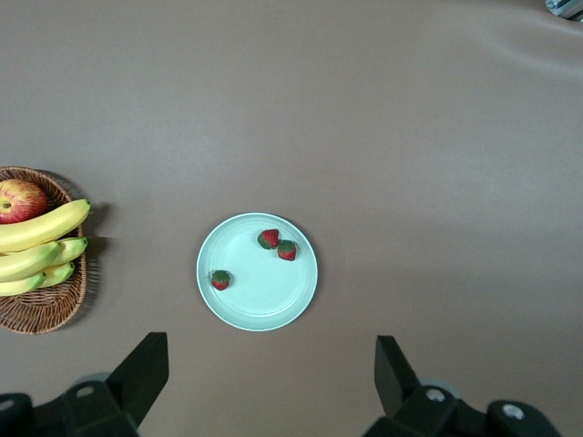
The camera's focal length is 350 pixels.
From fingertips to the small red strawberry at <268, 238>, what's the distance (centimetres)? Leave out the unit.
Answer: 41
How far in front of the tool tip does the mint-green plate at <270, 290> sit along the tool axis, ignoring sideways offset (centimetres)? Leave out the unit.
Answer: 43
If the gripper were to line up with the mint-green plate, would it shift left or right?
Answer: left
